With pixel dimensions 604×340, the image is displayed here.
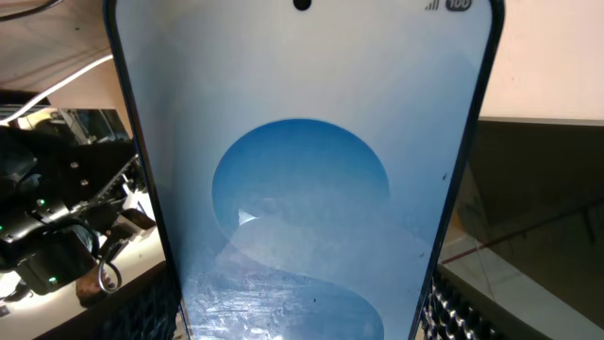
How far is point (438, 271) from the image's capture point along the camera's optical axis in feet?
0.280

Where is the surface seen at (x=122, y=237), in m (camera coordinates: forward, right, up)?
(0.374, -0.223, -0.082)

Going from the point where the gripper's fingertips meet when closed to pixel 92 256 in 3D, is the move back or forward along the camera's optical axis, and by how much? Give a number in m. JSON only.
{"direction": "forward", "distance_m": 0.269}

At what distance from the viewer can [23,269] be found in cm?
33.9

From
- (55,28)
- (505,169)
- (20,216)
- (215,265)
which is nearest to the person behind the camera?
(215,265)

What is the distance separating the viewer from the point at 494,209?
3.116 feet

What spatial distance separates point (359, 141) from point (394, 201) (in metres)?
0.021

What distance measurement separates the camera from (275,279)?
0.095 metres

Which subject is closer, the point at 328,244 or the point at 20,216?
the point at 328,244

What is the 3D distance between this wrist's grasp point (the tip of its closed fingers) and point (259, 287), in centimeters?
1.3

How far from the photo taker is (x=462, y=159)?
82mm

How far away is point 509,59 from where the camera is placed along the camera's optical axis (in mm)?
479

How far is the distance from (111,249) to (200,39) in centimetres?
39.2

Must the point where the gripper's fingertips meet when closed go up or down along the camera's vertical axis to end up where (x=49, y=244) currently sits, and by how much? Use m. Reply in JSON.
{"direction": "down", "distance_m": 0.049}

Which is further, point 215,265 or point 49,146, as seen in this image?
point 49,146

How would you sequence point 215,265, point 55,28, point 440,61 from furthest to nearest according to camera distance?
point 55,28, point 215,265, point 440,61

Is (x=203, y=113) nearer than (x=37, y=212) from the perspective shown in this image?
Yes

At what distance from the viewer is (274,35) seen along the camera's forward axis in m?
0.068

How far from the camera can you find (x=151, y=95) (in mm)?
72

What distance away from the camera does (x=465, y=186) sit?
98.3 centimetres

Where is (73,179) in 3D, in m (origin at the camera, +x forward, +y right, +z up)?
(0.332, -0.253, -0.010)

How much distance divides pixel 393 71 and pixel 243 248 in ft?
0.207

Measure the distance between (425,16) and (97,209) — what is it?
1.344 ft

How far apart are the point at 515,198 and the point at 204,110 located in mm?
958

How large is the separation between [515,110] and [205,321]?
588mm

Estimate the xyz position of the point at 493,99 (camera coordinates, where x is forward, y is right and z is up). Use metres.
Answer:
(0.559, 0.348, 0.131)

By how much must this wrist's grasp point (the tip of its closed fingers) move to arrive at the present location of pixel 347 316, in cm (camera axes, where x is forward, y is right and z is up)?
(0.6, 1.5, -1.5)
